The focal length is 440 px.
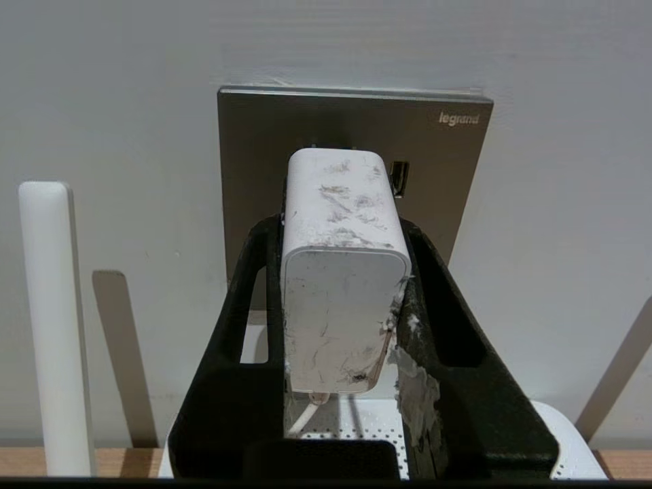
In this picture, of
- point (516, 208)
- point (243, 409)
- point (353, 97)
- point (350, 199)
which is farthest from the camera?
point (516, 208)

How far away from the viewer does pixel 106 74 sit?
0.443 feet

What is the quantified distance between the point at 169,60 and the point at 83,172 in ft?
0.17

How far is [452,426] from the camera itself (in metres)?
0.07

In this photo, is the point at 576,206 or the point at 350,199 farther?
the point at 576,206

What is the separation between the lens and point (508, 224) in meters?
0.17

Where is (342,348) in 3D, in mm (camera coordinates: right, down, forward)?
(4, 26, 112)

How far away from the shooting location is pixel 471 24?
138 millimetres

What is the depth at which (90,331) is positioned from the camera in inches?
7.28

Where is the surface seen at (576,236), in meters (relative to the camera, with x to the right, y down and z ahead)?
(0.098, -0.003, 0.179)

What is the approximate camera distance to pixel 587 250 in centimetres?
18.3

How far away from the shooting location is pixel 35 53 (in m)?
0.13

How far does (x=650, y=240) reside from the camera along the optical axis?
0.18m

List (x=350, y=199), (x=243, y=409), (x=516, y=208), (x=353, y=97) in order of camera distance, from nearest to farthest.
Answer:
(x=243, y=409) < (x=350, y=199) < (x=353, y=97) < (x=516, y=208)

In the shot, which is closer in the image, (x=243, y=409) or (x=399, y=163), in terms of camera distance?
(x=243, y=409)

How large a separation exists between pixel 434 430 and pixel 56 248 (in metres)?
0.11

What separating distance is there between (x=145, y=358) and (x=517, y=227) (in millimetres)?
168

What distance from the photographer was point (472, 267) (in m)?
0.18

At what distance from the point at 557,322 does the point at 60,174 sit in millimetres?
211

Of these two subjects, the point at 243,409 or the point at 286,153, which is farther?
the point at 286,153

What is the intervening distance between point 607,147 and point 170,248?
0.535 feet

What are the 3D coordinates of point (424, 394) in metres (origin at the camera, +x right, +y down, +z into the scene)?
(0.019, 0.029, 0.085)

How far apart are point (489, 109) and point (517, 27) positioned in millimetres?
25
